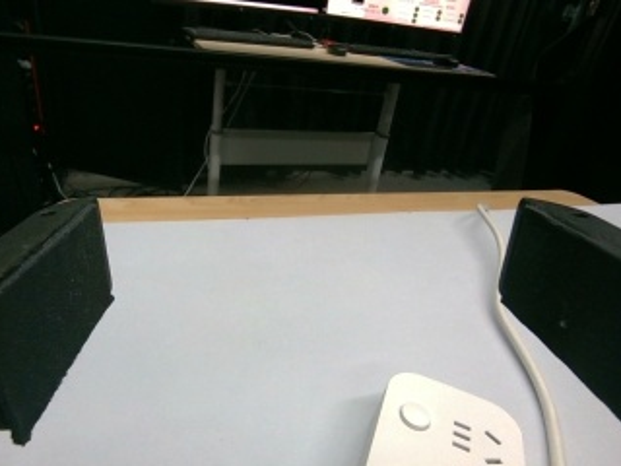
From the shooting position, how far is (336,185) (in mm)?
2309

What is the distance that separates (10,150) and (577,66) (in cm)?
177.8

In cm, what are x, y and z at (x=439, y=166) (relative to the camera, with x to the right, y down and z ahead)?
(83.1, -43.5, 281.7)

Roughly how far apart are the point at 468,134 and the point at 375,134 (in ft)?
3.292

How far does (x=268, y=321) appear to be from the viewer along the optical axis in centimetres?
31.2

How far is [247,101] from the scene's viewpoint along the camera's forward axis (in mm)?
2170

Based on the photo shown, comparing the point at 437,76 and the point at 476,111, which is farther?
the point at 476,111

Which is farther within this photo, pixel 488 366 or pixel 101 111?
pixel 101 111

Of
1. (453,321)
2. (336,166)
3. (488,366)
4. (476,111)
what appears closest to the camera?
(488,366)

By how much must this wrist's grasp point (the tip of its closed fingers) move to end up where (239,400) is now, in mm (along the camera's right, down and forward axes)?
(-42, 97, 133)

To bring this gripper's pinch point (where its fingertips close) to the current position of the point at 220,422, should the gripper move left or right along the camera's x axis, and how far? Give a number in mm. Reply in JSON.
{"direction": "left", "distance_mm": 50}

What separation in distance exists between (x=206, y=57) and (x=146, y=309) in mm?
983

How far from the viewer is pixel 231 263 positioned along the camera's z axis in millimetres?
372

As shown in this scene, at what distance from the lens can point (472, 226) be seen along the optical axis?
0.525 m

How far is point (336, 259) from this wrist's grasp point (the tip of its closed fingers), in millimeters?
297

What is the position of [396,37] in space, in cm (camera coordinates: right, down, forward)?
(40.5, -92.4, 203.2)

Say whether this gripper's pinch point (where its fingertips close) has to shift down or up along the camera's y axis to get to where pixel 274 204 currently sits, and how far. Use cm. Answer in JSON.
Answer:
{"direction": "up", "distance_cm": 3.9}

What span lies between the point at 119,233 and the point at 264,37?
1.370m

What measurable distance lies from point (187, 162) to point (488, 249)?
1750 millimetres

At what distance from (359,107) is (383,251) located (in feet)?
6.675

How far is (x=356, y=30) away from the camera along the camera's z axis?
1958 millimetres

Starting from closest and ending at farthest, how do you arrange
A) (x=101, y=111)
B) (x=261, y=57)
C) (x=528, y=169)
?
(x=261, y=57)
(x=528, y=169)
(x=101, y=111)

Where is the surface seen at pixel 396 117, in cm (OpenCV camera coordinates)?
(51.1, -69.1, 257.3)

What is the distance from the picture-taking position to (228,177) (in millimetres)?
2113

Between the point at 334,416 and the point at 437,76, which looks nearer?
the point at 334,416

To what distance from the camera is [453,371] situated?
297 mm

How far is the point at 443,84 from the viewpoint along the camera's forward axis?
137.9cm
